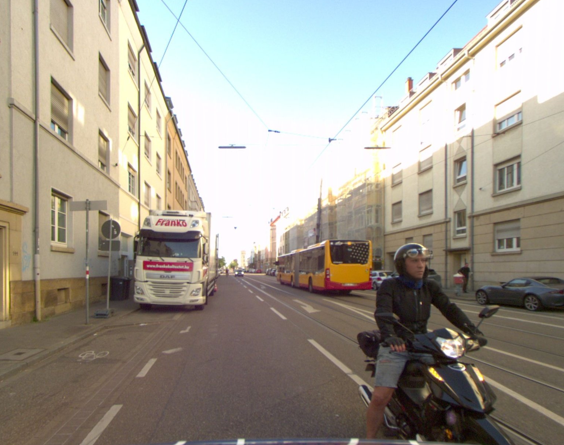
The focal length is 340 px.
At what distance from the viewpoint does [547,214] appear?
56.8 ft

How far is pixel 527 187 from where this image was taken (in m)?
18.5

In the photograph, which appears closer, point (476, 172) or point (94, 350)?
point (94, 350)

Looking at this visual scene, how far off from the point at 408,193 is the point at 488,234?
9356 millimetres

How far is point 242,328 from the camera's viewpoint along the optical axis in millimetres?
8754

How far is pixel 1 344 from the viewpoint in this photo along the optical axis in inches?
233

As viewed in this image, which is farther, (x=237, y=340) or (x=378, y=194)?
(x=378, y=194)

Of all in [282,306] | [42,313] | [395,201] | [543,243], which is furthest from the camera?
[395,201]

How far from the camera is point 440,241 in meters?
24.8

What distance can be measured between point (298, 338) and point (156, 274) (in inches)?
226

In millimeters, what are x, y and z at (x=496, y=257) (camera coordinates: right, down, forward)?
(11506, 2098, 19898)

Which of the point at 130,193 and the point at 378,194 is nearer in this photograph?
the point at 130,193

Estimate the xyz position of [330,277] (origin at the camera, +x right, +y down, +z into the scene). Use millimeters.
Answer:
(2319, 2862, 17164)

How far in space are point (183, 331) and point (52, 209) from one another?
5.86 m

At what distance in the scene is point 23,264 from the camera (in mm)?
7834

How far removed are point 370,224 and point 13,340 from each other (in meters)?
29.4

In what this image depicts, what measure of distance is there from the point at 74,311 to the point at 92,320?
1.84m

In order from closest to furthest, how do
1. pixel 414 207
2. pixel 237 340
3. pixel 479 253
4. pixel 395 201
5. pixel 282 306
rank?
pixel 237 340 → pixel 282 306 → pixel 479 253 → pixel 414 207 → pixel 395 201

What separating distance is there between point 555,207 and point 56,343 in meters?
20.1

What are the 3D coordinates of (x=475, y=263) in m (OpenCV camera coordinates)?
(11.26, 2.59, 21.32)

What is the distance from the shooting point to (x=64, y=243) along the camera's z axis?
10424mm

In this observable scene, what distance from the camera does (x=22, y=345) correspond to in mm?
5954

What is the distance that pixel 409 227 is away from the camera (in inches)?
1136
